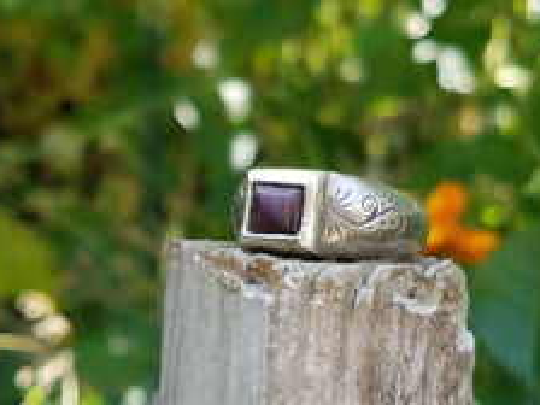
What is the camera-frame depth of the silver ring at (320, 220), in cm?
11.8
